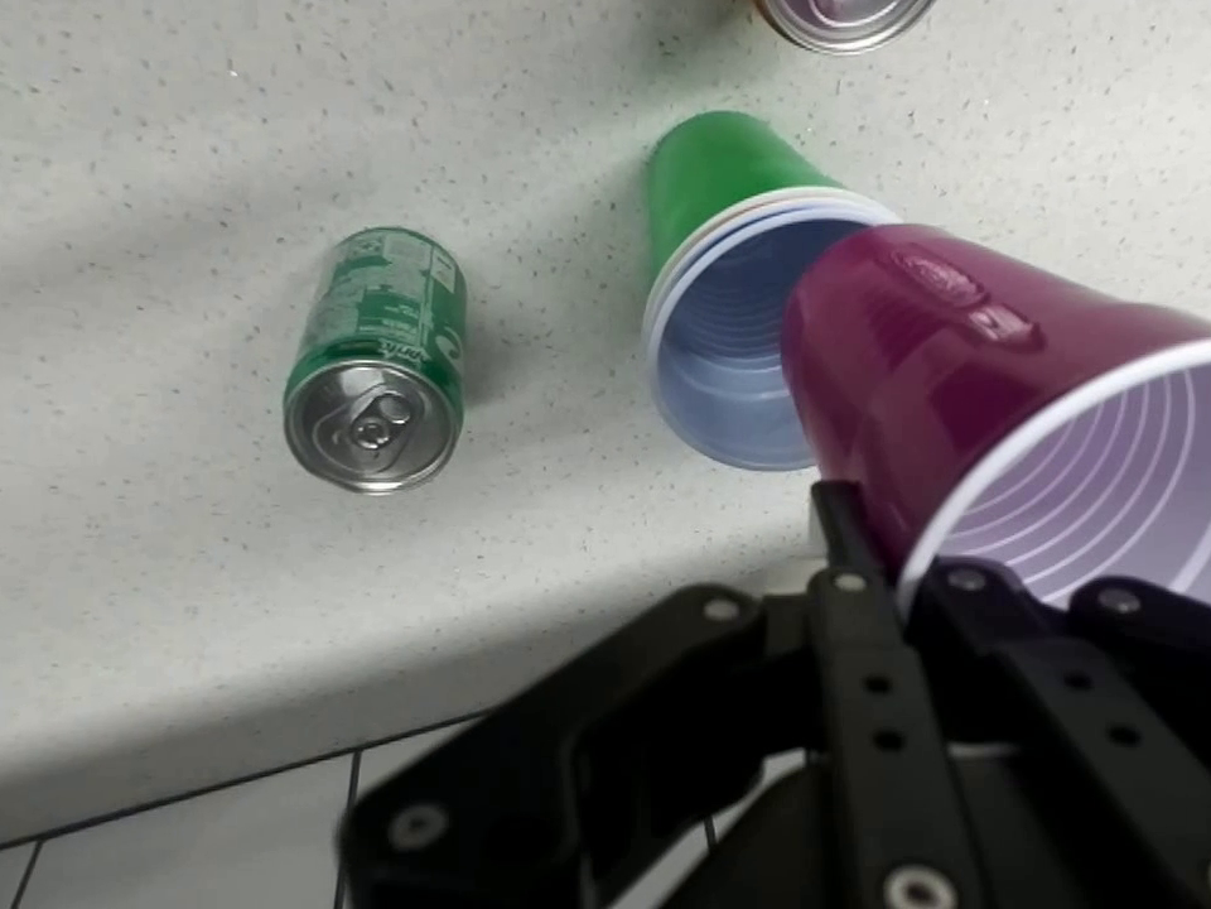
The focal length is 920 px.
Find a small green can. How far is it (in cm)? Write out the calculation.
Location: (375, 376)
Opposite edges: (304, 334), (461, 387)
Span in the image = sqrt((461 - 304)^2 + (387 - 334)^2) = 166 px
True span ≈ 5.4 cm
Depth = focal length * true span / span in the image = 920 * 5.4 / 166 = 29.9 cm
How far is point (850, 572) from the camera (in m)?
0.132
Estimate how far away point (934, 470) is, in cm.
13.5
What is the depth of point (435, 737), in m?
0.575
